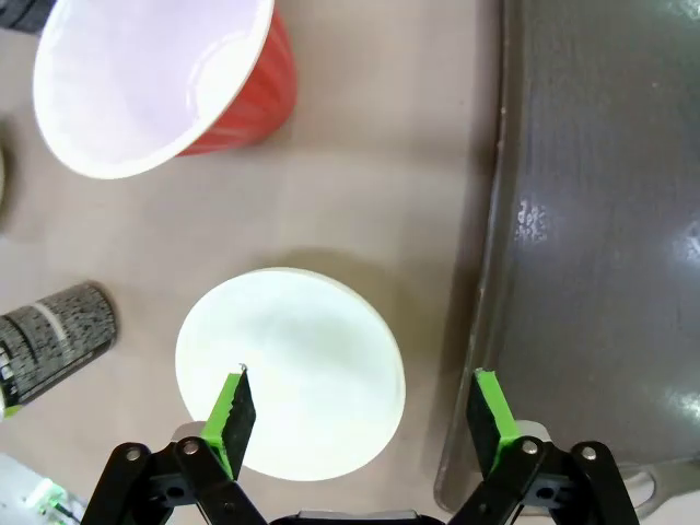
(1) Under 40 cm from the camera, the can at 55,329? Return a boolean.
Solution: true
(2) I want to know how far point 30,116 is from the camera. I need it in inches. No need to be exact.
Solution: Approximately 9 in.
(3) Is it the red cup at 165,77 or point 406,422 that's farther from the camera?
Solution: That would be point 406,422.
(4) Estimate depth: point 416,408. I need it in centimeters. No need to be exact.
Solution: The camera is 22 cm from point 416,408.
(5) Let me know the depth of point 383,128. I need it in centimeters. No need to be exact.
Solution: Close to 19 cm.
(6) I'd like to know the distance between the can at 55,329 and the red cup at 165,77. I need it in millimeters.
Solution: 150 mm or so.
